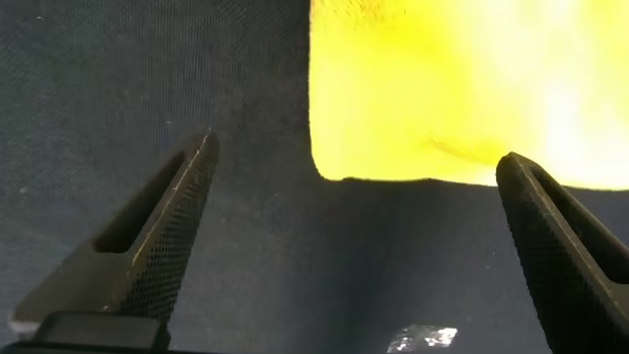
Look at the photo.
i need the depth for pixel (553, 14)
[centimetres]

Around 18 cm

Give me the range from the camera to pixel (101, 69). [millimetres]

Around 164 mm

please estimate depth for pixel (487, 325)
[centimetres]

Around 30 cm

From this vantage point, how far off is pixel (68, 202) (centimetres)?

Around 19 cm

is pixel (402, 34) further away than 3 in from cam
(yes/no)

Yes

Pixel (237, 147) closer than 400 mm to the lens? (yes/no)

Yes

